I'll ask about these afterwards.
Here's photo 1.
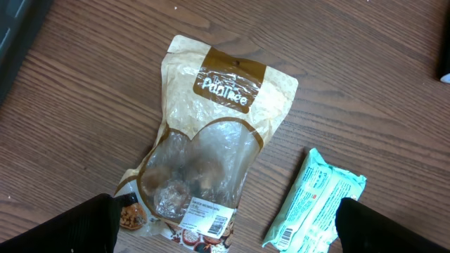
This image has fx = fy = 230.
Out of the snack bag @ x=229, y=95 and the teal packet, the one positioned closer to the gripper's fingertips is the snack bag.
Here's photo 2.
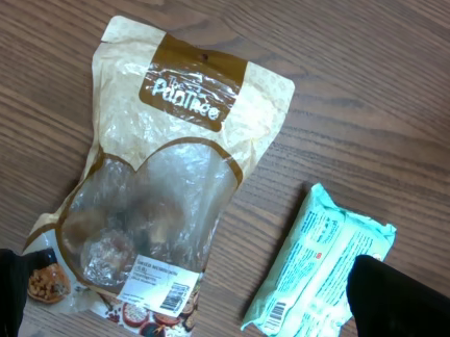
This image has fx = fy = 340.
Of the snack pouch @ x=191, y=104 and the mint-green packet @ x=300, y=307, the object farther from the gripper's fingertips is the mint-green packet.
